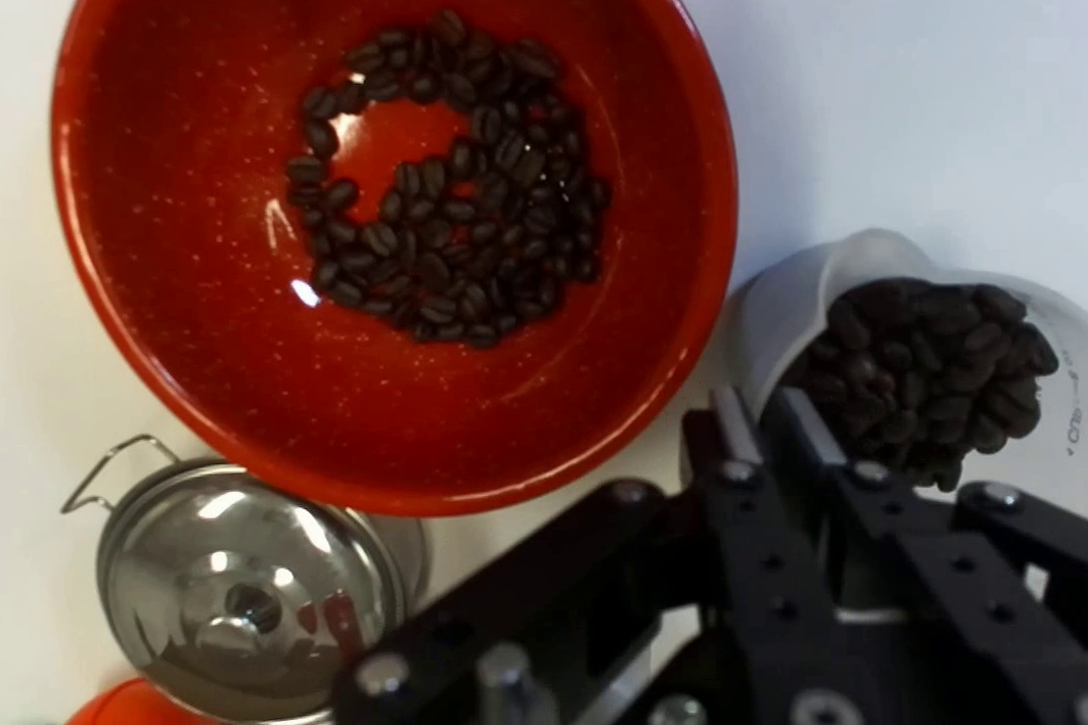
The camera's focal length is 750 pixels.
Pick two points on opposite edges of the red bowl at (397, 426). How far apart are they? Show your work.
Real size: about 15.6 cm
Edges: (72, 252), (732, 252)
Size in the image = 732 - 72 = 660 px
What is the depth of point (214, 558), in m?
0.226
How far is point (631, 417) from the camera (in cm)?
18.8
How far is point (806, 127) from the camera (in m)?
0.219
